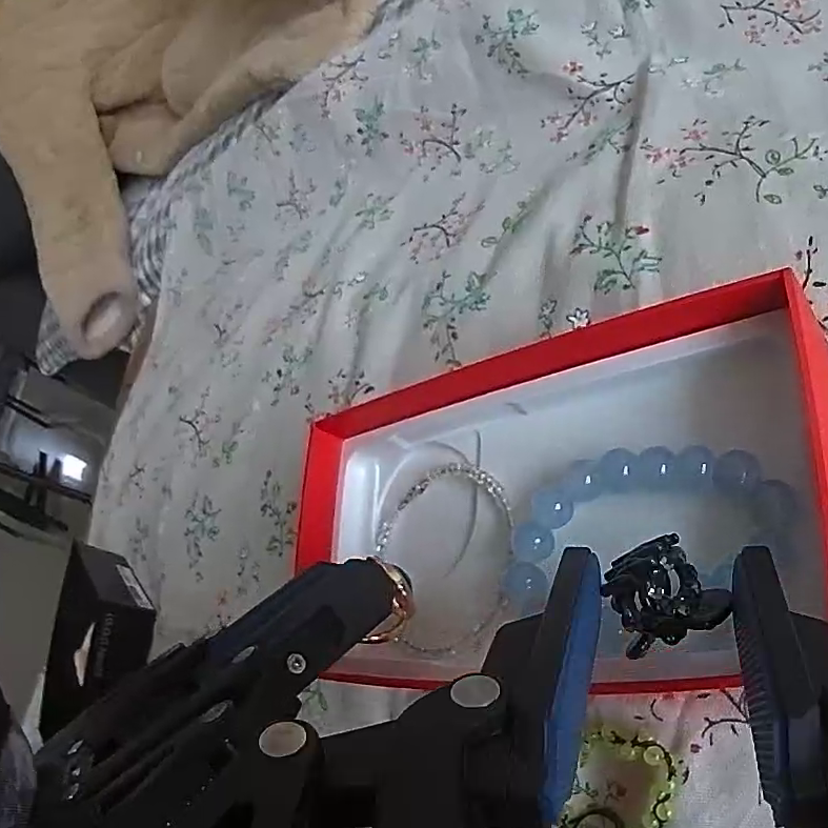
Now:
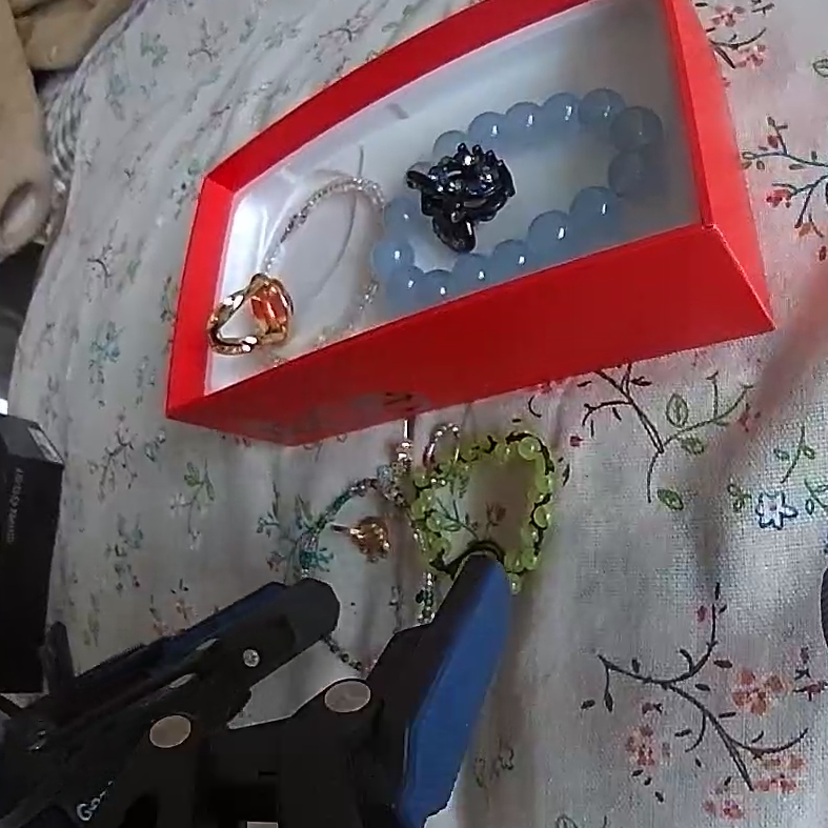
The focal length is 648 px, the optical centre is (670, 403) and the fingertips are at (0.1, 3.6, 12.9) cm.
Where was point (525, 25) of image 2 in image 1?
[649, 344]
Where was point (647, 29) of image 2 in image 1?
[778, 366]
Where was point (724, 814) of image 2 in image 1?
out of view
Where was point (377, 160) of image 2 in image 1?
[496, 452]
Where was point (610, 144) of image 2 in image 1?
[746, 512]
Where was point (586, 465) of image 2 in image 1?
[704, 769]
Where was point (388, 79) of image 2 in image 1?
[505, 376]
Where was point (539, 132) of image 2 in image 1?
[672, 481]
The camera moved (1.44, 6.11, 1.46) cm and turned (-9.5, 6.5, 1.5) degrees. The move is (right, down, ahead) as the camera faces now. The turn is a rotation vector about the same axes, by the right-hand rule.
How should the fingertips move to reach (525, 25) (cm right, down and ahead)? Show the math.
In image 1: (649, 344)
Lens distortion: too large to triangulate
Depth by eye ≈ 15.7 cm
Right of the camera ≈ -4.1 cm
Down from the camera ≈ -10.7 cm
Offset = (right, down, depth) - fingertips = (-4.1, -10.7, 15.7) - (0.1, 3.6, 12.9) = (-4.2, -14.3, 2.8) cm
If I closed now, would that point be between the fingertips? no
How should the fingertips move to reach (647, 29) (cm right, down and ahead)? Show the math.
In image 1: (778, 366)
Lens distortion: too large to triangulate
Depth by eye ≈ 14.7 cm
Right of the camera ≈ -0.6 cm
Down from the camera ≈ -9.6 cm
Offset = (right, down, depth) - fingertips = (-0.6, -9.6, 14.7) - (0.1, 3.6, 12.9) = (-0.7, -13.2, 1.8) cm
If I closed now, would that point be between the fingertips? no
